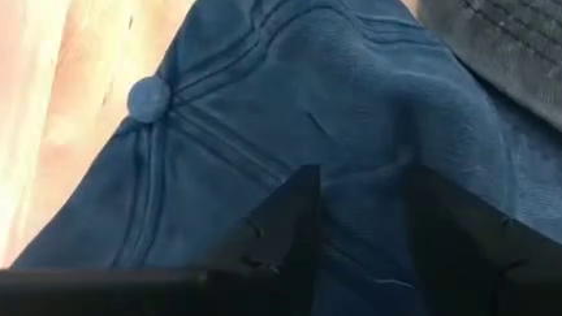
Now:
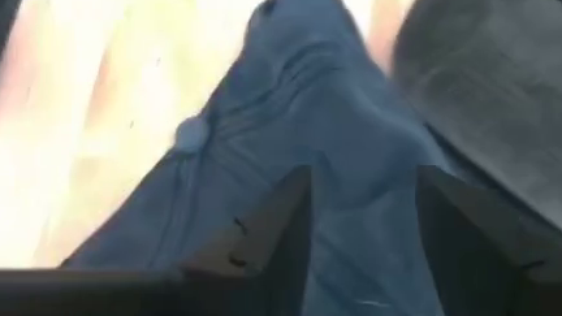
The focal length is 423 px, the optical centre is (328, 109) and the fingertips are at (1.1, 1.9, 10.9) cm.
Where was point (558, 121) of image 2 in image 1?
out of view
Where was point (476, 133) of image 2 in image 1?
[541, 78]
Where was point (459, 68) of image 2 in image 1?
out of view
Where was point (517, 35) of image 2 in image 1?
out of view
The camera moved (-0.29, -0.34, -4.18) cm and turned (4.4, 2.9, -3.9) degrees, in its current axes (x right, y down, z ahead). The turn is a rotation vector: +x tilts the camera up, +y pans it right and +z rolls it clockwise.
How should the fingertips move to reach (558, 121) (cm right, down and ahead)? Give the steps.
Same point in image 1: out of view, so can't triangulate
Depth by eye ≈ 15.9 cm
Right of the camera = (x - centre x) × depth / focal length = (558 - 328) × 15.9 / 423 = 8.6 cm
Down from the camera = (y - centre y) × depth / focal length = (121 - 109) × 15.9 / 423 = 0.5 cm
Offset = (right, down, depth) - fingertips = (8.6, 0.5, 15.9) - (1.1, 1.9, 10.9) = (7.5, -1.4, 5.0) cm
If I closed now, would that point be between the fingertips? no
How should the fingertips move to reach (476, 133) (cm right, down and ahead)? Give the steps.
Same point in image 1: (541, 78)
Lens distortion: small
With the camera's turn undone = (541, 78) rotated by (-4.4, -2.9, 3.9) degrees = (515, 124)
Disparity in x = 515 - 476 = 39 px
Pixels from centre = 515 - 328 = 187 px
Depth = (focal length × move right - pixels from centre × move ahead) / disparity = (423 × (-0.29) - 187 × (-4.18)) / 39 = (-122.67 - (-781.66)) / 39 = 658.99 / 39 = 16.9 cm
Right of the camera = (x - centre x) × depth / focal length = (476 - 328) × 16.9 / 423 = 5.9 cm
Down from the camera = (y - centre y) × depth / focal length = (133 - 109) × 16.9 / 423 = 1.0 cm
Offset = (right, down, depth) - fingertips = (5.9, 1.0, 16.9) - (1.1, 1.9, 10.9) = (4.8, -0.9, 6.0) cm
If I closed now, would that point be between the fingertips? no
